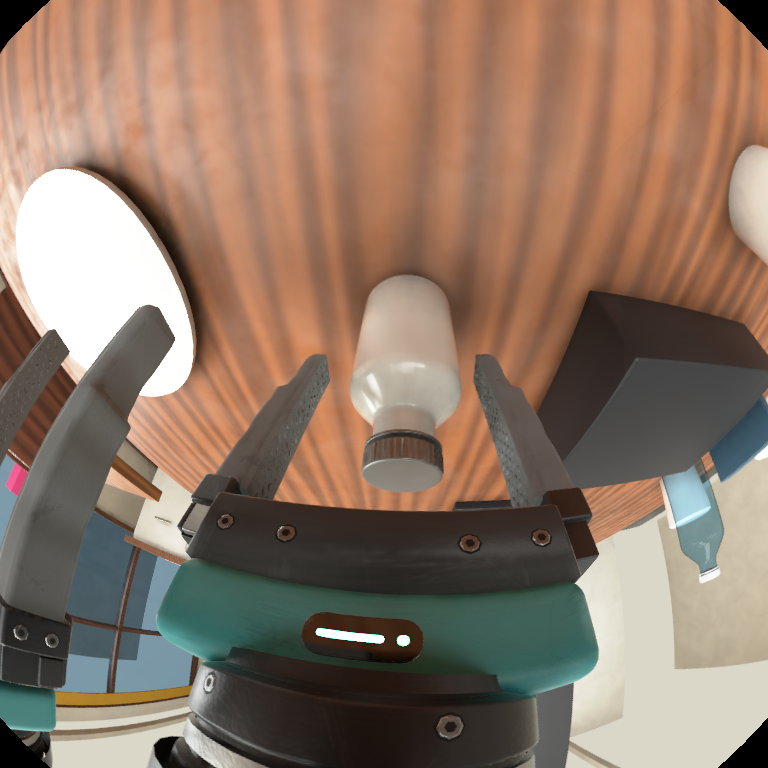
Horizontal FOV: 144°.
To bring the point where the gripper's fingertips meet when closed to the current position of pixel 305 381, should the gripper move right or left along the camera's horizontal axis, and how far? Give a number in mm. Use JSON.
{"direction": "left", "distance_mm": 46}

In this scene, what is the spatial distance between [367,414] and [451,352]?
50 millimetres

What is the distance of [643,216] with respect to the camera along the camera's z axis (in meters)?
0.124

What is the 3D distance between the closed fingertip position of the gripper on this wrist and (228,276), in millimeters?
137

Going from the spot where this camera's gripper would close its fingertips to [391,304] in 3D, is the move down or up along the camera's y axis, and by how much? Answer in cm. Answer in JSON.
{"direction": "up", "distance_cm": 3.3}

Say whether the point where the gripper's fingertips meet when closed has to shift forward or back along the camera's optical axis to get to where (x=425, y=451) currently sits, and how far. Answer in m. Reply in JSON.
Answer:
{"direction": "back", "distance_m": 0.054}

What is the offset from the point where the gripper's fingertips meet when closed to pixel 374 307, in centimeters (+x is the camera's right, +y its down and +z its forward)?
(-1.5, -3.3, -0.1)

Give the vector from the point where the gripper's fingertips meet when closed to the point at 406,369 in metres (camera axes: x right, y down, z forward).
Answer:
(0.000, 0.003, -0.039)

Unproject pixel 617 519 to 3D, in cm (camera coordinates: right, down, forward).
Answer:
(63.3, 36.8, 60.5)

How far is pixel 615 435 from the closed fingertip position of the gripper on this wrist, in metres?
0.169

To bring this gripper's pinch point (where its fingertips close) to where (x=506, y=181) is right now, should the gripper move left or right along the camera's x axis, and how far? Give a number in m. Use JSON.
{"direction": "right", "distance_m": 0.057}

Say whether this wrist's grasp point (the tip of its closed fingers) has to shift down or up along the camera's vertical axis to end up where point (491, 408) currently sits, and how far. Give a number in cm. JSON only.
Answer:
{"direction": "down", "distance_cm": 1.9}

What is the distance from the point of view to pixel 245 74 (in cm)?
8.8

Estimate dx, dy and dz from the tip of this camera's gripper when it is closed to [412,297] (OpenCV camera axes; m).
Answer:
(0.006, -0.038, -0.007)

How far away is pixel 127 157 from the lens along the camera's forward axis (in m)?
0.110

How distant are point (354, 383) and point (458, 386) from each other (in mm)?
48

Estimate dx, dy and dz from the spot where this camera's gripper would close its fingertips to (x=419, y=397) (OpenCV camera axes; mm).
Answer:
(6, 15, -38)

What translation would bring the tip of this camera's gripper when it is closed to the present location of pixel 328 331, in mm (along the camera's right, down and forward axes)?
(-50, -29, 53)

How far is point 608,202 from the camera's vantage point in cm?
12.5

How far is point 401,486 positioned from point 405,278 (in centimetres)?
11.8
